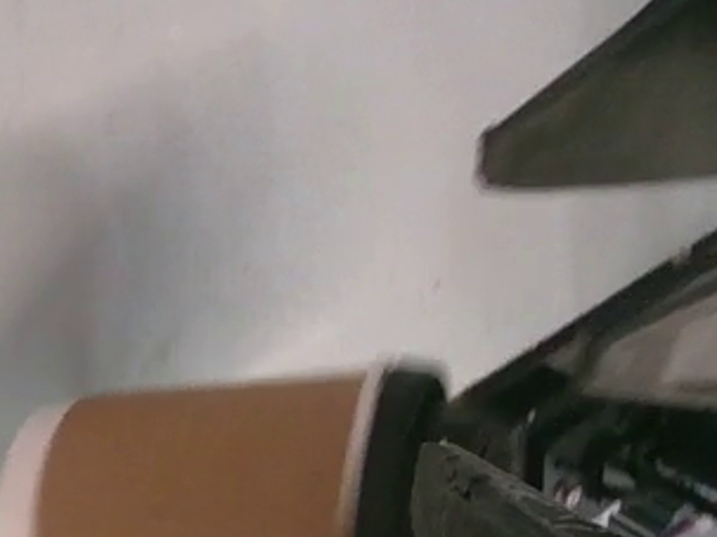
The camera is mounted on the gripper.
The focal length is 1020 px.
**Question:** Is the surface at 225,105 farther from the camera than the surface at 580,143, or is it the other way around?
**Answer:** The surface at 225,105.

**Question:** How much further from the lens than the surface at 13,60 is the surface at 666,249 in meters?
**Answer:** 0.246 m.

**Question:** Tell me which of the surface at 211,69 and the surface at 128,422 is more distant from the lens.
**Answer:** The surface at 211,69.

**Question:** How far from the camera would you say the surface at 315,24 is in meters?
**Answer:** 0.302 m.

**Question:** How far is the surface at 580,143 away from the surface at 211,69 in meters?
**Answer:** 0.099 m.

